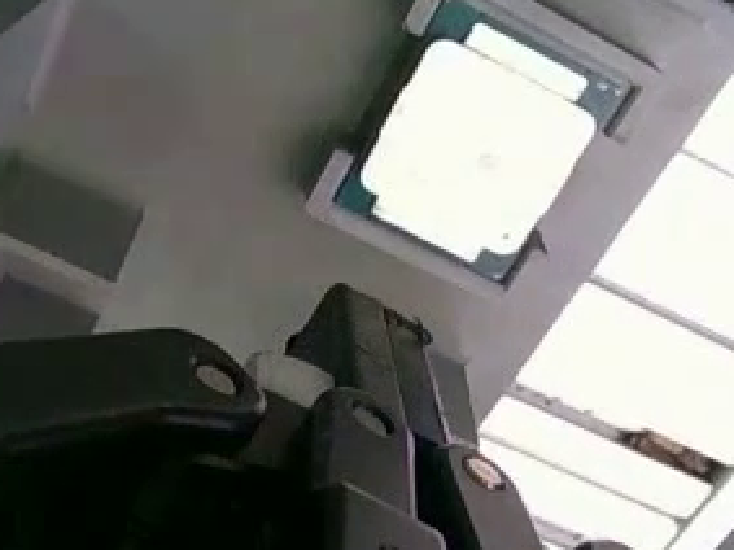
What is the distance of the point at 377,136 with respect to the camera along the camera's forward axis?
238 millimetres

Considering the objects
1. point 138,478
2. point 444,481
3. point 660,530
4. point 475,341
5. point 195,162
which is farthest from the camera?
point 660,530

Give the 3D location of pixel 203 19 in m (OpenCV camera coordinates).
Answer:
(-0.038, -0.058, 0.240)

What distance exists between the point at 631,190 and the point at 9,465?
0.20m

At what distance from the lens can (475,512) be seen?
11.5cm

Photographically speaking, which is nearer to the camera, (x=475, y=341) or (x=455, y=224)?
(x=455, y=224)

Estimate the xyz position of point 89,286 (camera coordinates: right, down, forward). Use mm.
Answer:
(-63, 3, 229)

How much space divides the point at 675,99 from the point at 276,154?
0.309 ft

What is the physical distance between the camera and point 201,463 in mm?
105

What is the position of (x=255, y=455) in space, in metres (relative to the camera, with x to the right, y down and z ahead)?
(-0.012, 0.020, 0.110)

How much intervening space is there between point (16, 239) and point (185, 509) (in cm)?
13.2

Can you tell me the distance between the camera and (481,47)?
23.1 centimetres

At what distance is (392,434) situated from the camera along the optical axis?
123 mm

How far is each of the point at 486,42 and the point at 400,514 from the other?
0.15 metres

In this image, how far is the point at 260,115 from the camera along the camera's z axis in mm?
249

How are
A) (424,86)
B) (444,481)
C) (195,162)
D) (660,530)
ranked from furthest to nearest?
(660,530), (195,162), (424,86), (444,481)

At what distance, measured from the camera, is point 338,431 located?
0.12 m

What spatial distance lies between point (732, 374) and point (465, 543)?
0.20 meters

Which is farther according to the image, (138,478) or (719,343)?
(719,343)

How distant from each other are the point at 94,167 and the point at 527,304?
0.380 feet

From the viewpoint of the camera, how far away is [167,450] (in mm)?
102

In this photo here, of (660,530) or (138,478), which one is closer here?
(138,478)

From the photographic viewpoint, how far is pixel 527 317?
0.901ft
